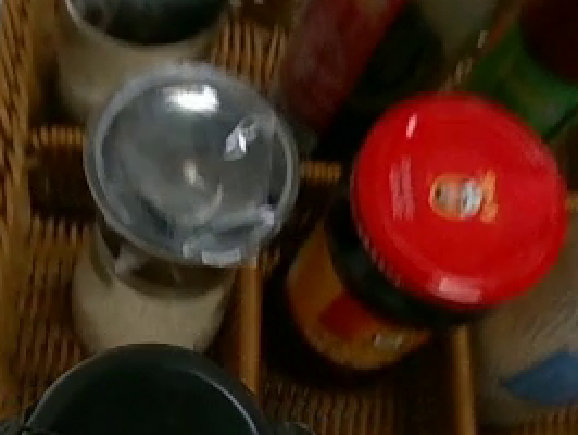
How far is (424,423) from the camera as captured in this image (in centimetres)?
35.4

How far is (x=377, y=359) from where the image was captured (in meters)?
0.318

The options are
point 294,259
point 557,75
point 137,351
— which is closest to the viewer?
point 137,351

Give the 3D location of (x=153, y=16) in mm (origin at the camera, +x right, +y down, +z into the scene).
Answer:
(-47, -69, 301)

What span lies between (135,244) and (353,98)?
13.5 centimetres

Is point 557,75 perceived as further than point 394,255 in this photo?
Yes

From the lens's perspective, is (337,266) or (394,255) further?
(337,266)

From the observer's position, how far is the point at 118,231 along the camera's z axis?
0.235 m

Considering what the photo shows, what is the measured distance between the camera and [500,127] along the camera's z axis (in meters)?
0.276

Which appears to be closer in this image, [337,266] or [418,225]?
[418,225]

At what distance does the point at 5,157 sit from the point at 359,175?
0.142 metres

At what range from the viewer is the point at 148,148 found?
24.4 centimetres

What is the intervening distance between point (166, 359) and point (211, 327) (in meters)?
0.194

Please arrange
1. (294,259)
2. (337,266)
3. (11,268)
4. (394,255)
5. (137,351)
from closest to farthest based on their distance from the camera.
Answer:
(137,351)
(394,255)
(337,266)
(11,268)
(294,259)

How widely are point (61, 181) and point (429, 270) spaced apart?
167 mm

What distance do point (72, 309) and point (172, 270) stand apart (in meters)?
0.097

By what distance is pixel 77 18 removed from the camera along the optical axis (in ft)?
1.034

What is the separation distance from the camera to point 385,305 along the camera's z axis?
10.57 inches

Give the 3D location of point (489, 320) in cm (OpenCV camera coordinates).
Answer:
(7.7, 4.1, 33.8)

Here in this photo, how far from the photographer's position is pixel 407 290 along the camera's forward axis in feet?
0.834

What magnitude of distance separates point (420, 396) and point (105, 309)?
0.142m

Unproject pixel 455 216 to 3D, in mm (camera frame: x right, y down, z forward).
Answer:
(48, 0, 259)

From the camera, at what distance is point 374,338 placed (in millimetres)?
298
